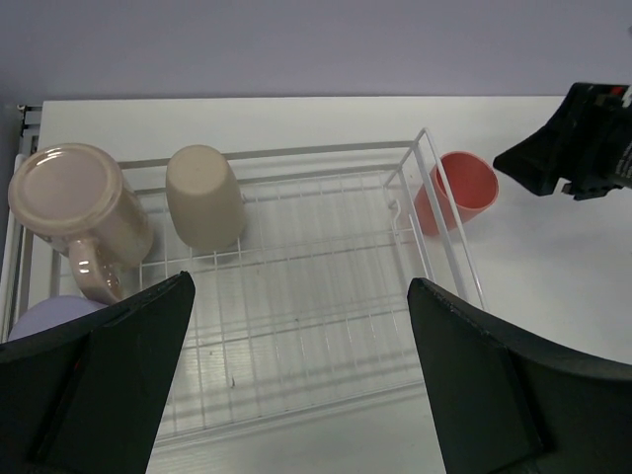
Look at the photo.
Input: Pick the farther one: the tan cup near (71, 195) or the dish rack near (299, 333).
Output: dish rack
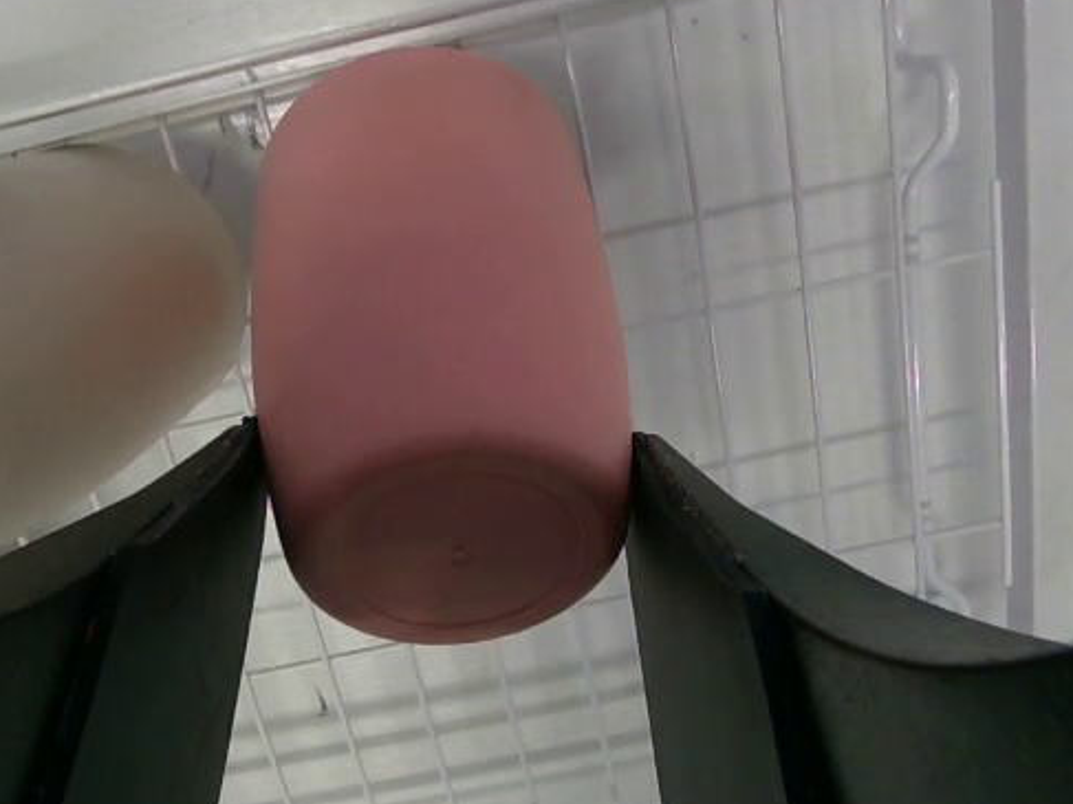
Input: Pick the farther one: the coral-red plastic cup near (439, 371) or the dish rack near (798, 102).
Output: dish rack
